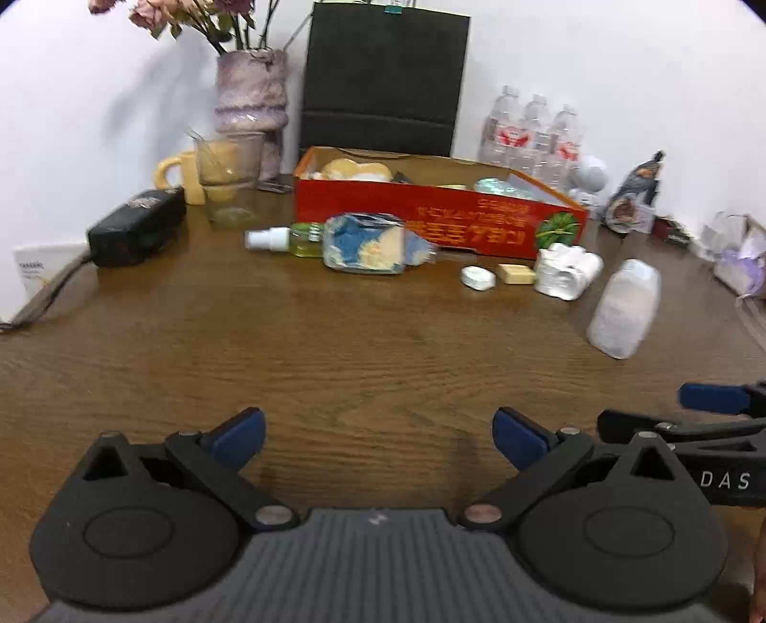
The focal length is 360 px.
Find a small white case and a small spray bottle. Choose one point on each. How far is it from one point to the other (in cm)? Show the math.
Small white case: pixel (477, 278), depth ≈ 30.8 cm
Small spray bottle: pixel (283, 236), depth ≈ 31.3 cm
Gap in the image plane ≈ 17.9 cm
Depth gap = 31.3 - 30.8 = 0.5 cm
Total distance = √(gap in the image plane² + depth gap²) = √(17.9² + 0.5²) = 17.9 cm
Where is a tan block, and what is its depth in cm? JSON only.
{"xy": [516, 274], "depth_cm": 32.1}
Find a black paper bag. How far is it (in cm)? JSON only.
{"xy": [385, 77], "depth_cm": 46.4}
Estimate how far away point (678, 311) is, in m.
0.34
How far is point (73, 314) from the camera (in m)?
0.22
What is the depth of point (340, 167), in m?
0.46
